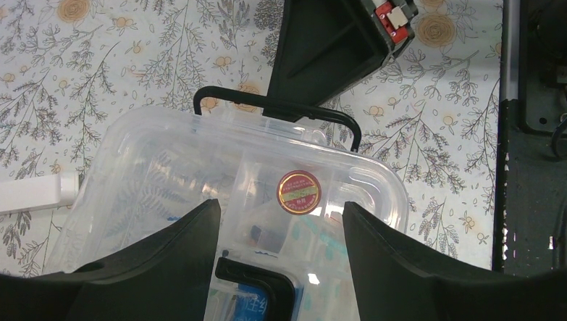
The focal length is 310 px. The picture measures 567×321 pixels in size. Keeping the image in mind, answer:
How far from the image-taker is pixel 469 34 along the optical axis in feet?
1.022

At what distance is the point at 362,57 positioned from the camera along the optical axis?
17.0 cm

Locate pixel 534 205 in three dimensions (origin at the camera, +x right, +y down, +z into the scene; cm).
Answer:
(22.0, 3.9, 26.7)

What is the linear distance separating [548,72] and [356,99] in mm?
177

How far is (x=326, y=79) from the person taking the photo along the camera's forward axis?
180mm

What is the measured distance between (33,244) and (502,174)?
451 mm

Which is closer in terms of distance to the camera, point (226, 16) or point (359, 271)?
point (359, 271)

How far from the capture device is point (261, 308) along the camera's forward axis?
5.60 inches

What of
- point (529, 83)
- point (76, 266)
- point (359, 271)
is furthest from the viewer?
point (529, 83)

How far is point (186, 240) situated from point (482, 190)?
10.81 inches

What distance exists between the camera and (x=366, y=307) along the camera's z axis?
10.7 centimetres

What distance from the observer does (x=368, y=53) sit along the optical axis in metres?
0.167

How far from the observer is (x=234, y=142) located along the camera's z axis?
168mm

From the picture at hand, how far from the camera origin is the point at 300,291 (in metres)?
0.145

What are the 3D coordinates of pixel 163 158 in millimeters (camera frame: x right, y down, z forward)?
(-64, -1, 167)

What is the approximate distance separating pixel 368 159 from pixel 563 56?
10.22 inches

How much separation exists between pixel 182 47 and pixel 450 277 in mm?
345

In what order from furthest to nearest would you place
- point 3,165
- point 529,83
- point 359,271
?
1. point 3,165
2. point 529,83
3. point 359,271

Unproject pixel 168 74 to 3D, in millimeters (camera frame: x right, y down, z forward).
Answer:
(-122, -91, 333)

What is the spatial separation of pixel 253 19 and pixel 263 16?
0.012m

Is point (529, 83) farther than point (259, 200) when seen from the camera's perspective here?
Yes

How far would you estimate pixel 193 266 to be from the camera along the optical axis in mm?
106

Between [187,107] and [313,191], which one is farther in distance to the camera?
[187,107]
